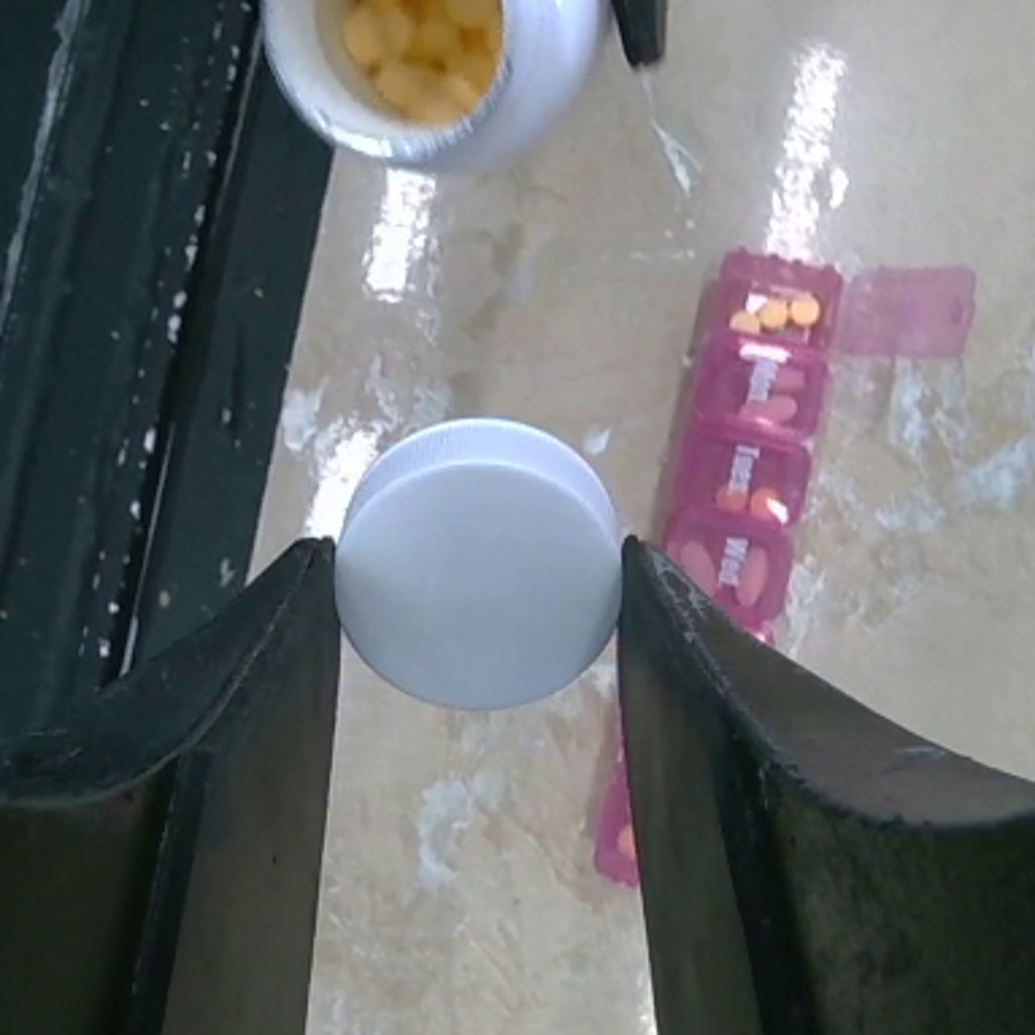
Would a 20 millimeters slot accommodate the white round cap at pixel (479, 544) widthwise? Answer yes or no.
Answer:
no
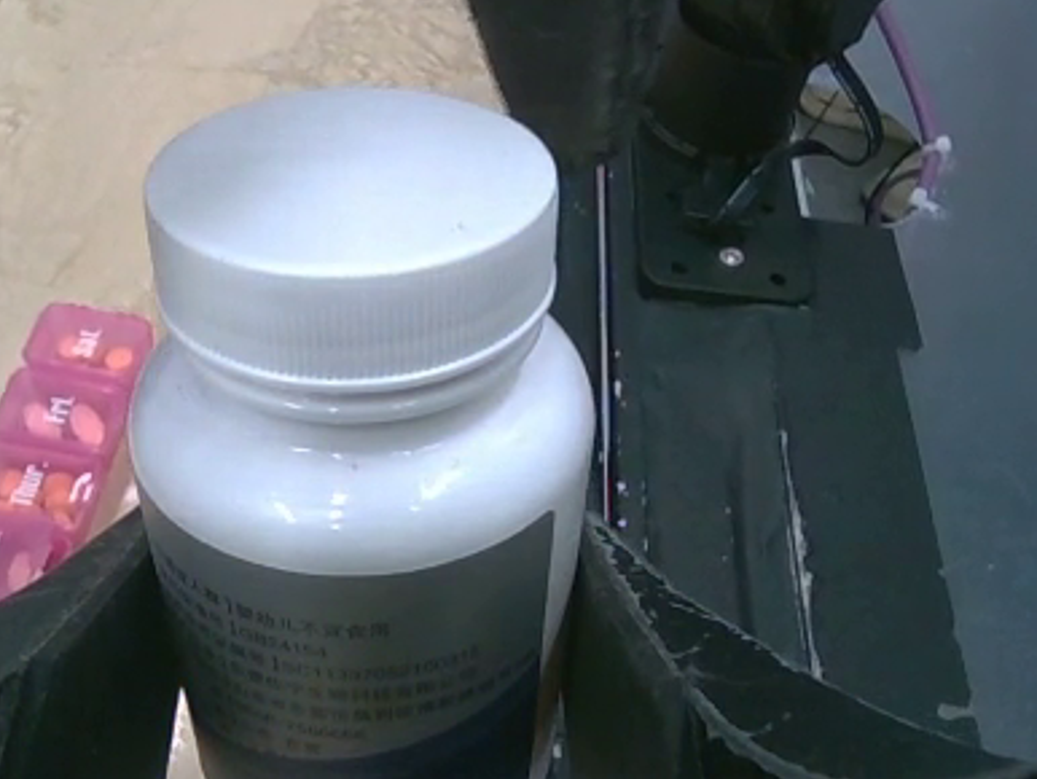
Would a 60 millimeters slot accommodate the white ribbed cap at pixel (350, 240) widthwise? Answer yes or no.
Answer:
yes
